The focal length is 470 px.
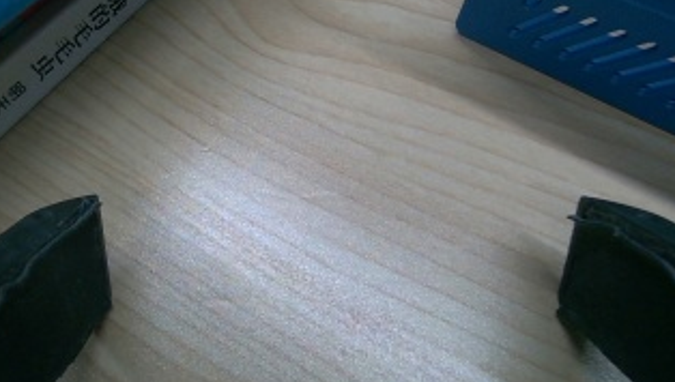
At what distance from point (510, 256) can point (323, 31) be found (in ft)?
0.248

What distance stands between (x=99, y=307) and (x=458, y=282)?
0.072 meters

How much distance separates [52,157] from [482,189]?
103mm

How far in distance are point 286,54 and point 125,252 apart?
66 mm

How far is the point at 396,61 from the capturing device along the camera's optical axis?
0.126 meters

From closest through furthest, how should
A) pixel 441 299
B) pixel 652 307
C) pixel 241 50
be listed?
pixel 652 307
pixel 441 299
pixel 241 50

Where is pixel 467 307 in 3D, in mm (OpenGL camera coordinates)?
(27, -24, -100)

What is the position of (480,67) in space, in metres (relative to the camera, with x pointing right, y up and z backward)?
(0.038, 0.033, -0.128)

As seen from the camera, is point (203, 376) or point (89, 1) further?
point (89, 1)

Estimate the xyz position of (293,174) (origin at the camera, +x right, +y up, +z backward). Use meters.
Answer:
(-0.011, 0.004, -0.109)

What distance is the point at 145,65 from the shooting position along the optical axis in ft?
0.393

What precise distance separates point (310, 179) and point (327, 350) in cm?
3.8

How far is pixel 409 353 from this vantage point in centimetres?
9.5

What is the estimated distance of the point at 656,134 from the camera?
12.2cm

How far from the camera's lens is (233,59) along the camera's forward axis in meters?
0.123

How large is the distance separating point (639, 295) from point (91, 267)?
0.085 metres

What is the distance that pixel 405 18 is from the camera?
0.133 metres

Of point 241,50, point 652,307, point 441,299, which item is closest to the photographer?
point 652,307

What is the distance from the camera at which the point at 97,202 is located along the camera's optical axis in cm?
7.5

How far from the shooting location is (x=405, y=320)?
0.098m

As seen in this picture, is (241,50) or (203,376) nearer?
(203,376)

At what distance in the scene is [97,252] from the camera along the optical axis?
7.5 cm

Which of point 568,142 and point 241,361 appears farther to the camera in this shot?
point 568,142
